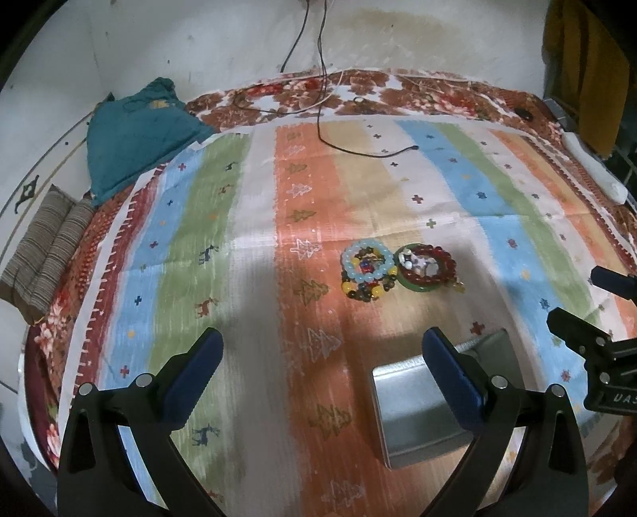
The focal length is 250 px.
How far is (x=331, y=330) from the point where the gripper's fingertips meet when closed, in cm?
13.0

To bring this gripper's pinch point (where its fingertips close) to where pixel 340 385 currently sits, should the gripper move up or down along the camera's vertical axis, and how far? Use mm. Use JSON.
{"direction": "down", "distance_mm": 86}

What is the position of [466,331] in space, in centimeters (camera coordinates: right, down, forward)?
(16.8, 8.0, 24.4)

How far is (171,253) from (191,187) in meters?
0.175

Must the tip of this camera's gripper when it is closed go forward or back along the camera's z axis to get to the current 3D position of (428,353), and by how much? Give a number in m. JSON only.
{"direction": "back", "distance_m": 0.030}

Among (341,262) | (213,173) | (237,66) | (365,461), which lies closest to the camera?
(365,461)

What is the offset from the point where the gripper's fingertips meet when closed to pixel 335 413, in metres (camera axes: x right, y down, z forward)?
(0.012, 0.110, 0.071)

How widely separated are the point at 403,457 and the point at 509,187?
0.518 metres

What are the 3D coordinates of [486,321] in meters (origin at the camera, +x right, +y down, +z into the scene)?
(0.200, 0.072, 0.246)

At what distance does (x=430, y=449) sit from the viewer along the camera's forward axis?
0.172 m

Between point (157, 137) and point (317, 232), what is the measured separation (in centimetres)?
57.2

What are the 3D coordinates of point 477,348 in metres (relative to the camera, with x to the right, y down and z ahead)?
(0.149, 0.083, 0.191)

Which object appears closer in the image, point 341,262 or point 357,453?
point 357,453

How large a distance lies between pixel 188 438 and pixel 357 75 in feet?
3.364

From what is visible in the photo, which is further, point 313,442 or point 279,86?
point 279,86

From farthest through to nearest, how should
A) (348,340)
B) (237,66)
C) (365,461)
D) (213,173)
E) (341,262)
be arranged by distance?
(237,66) → (213,173) → (341,262) → (348,340) → (365,461)

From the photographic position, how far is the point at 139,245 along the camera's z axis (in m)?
0.354

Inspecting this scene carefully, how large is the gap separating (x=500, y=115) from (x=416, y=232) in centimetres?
79.0

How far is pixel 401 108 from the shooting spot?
0.608 meters

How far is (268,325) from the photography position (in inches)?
10.23

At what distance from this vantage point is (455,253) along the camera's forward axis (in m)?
0.307

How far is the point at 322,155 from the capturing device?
454 millimetres

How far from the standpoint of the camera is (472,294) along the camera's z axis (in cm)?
26.9

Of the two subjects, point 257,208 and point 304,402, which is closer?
point 304,402

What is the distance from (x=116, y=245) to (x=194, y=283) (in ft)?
0.826

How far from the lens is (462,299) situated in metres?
0.268

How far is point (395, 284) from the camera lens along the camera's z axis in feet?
0.944
